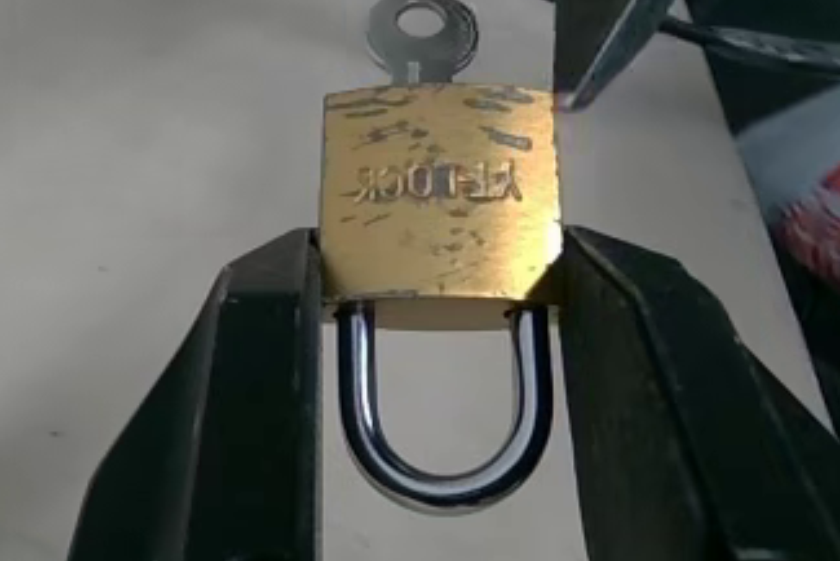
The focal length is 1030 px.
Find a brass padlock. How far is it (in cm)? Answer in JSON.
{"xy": [440, 233], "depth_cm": 9.4}
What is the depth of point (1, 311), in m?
0.180
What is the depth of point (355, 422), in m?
0.093
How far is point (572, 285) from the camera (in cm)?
9.3
